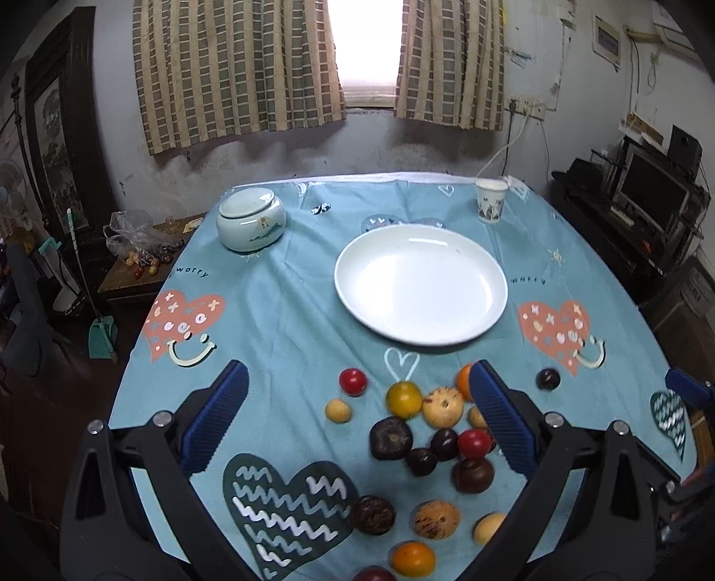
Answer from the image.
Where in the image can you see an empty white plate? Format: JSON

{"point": [421, 284]}

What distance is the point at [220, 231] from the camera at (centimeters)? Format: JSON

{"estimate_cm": 44.6}

